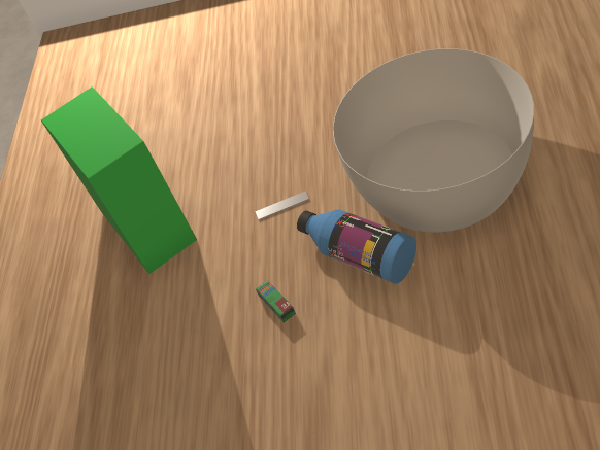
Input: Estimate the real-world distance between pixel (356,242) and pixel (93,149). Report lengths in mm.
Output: approx. 354 millimeters
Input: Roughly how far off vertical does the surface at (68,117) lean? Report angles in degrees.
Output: approx. 90 degrees
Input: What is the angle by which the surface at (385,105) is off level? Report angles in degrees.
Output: approx. 76 degrees
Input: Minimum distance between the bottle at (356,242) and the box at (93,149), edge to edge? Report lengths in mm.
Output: approx. 159 millimeters
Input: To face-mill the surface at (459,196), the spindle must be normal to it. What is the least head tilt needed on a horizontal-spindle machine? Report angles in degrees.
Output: approx. 3 degrees
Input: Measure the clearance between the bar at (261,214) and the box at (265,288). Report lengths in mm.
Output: approx. 120 millimeters
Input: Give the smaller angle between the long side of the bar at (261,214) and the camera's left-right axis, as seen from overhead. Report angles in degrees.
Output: approx. 18 degrees
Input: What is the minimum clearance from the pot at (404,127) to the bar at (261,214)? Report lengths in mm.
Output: approx. 77 millimeters
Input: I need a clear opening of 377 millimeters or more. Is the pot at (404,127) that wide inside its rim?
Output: no
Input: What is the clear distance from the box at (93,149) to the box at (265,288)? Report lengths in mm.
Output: approx. 146 millimeters
